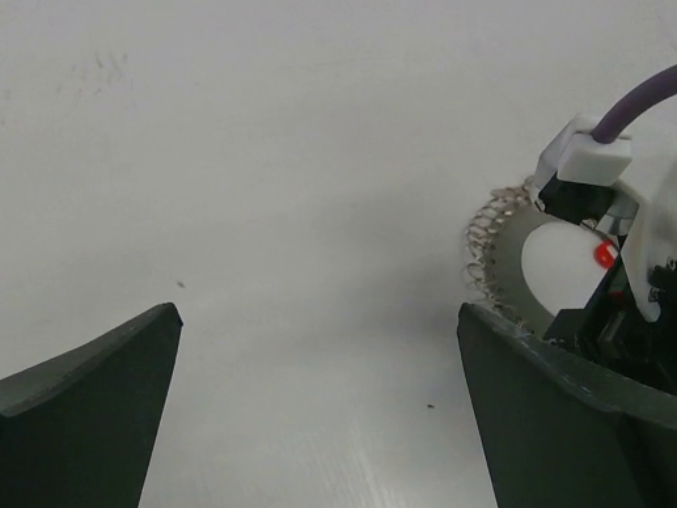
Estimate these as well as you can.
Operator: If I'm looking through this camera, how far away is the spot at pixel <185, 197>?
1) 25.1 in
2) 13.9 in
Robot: 2)
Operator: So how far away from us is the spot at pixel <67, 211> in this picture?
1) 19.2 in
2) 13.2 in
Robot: 2)
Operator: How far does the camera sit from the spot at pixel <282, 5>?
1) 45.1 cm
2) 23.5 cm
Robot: 1)
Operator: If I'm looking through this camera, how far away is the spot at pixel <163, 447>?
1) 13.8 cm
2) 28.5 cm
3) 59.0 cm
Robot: 2)
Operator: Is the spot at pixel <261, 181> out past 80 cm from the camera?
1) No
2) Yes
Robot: 1)
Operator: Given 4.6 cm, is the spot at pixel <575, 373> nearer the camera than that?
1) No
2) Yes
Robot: 1)
